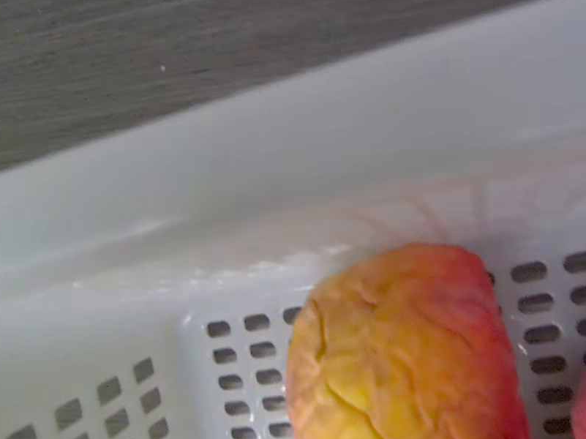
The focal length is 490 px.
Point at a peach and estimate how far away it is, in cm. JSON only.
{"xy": [412, 438], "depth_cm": 10.5}
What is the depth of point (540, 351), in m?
0.15
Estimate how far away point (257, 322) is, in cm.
18.1
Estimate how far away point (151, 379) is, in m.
0.17
